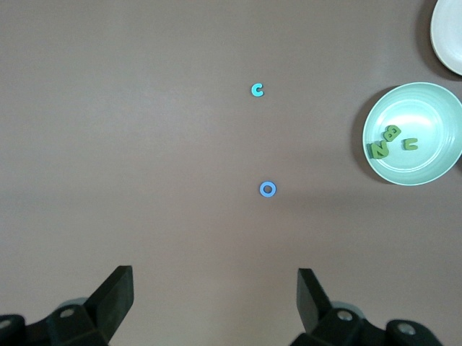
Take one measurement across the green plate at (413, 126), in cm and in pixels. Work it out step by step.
Real size ≈ 19.7 cm
Edges: (412, 83), (412, 185)
Apparent size = 185 - 83 = 102 px
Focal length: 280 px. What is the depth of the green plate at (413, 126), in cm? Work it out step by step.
Distance from the camera = focal length · real size / apparent size = 280 · 19.7 / 102 = 54.1 cm
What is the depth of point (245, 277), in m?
0.624
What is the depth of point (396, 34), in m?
0.529
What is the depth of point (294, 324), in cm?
63.8
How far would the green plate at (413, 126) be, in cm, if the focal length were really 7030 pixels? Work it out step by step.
Distance from the camera = focal length · real size / apparent size = 7030 · 19.7 / 102 = 1357.8 cm
